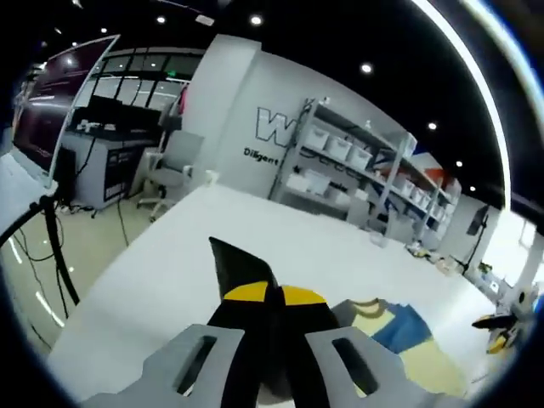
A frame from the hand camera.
1. Which is further off, the point at 412,274 or the point at 410,317?
(1) the point at 412,274
(2) the point at 410,317
(1) the point at 412,274
2. Please report the distance between the lens and the point at 137,205.
(1) 1.14 m
(2) 0.76 m
(3) 1.70 m
(4) 0.51 m
(3) 1.70 m
3. In this picture, how far from the camera is the point at 392,229?
(1) 1.35 m
(2) 0.64 m
(1) 1.35 m
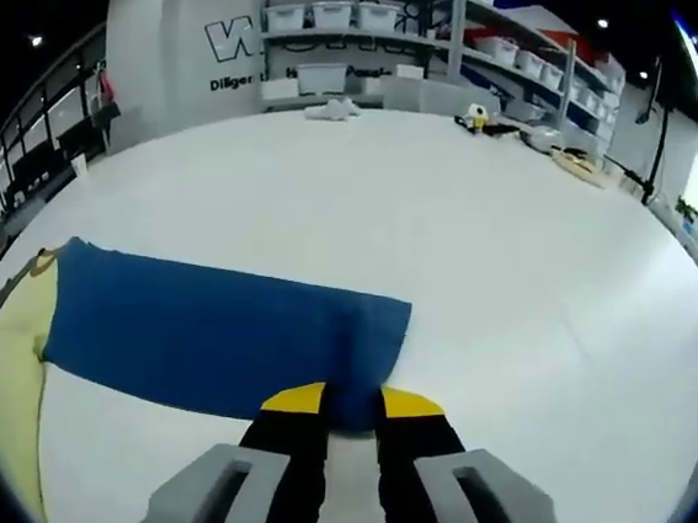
4. Which is further off, the point at 506,99 or the point at 525,400?
(1) the point at 525,400
(2) the point at 506,99
(2) the point at 506,99
5. Please report the distance between the lens and the point at 184,126.
(1) 1.95 m
(2) 3.33 m
(3) 5.67 m
(4) 1.15 m
(1) 1.95 m
6. In this picture, how far from the camera is the point at 493,83?
(1) 4.00 m
(2) 2.12 m
(2) 2.12 m
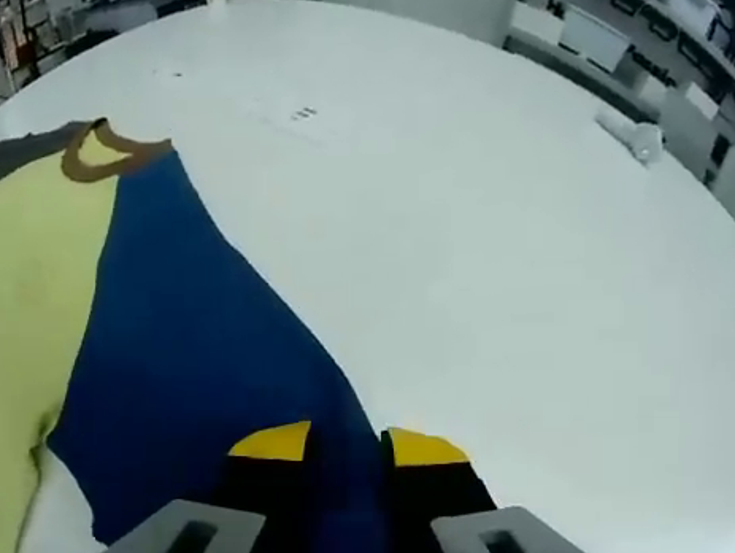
7. Which is further off, the point at 335,151 or the point at 218,369?
(1) the point at 218,369
(2) the point at 335,151
(2) the point at 335,151
8. Please report the distance between the lens and the point at 367,72.
(1) 0.34 m
(2) 1.38 m
(3) 2.76 m
(4) 0.69 m
(1) 0.34 m
9. In this picture, how far from the camera is the point at 523,70?
(1) 0.24 m
(2) 0.50 m
(3) 1.07 m
(2) 0.50 m
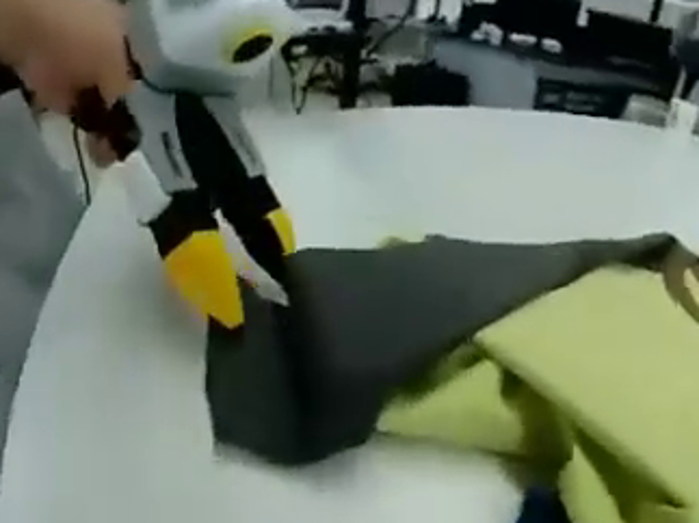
10. Which is further off, the point at 522,50 or the point at 111,338?
(1) the point at 522,50
(2) the point at 111,338
(1) the point at 522,50
11. Please report the distance between the lens and the point at 691,379.
(1) 0.32 m
(2) 0.19 m
(2) 0.19 m
12. In this picture, how far from the camera is the point at 643,117?
(1) 3.39 m
(2) 1.95 m
(3) 5.87 m
(2) 1.95 m
